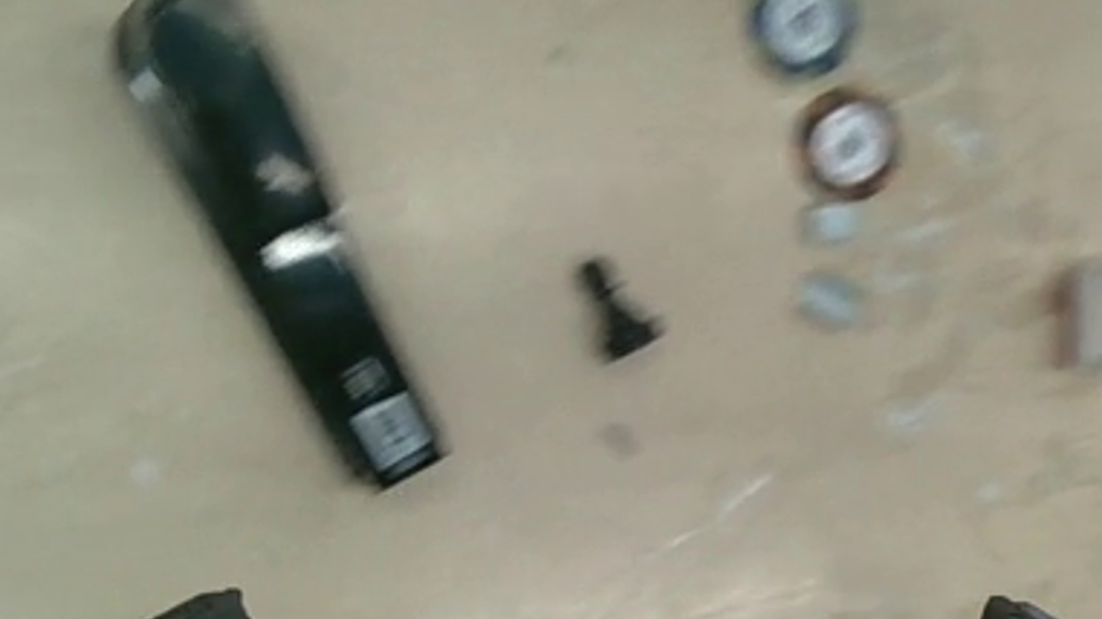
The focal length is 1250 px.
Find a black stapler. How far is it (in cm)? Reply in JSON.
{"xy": [198, 70], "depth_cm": 29.4}
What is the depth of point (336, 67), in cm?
37.0
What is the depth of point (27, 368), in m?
0.35
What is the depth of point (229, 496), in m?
0.37
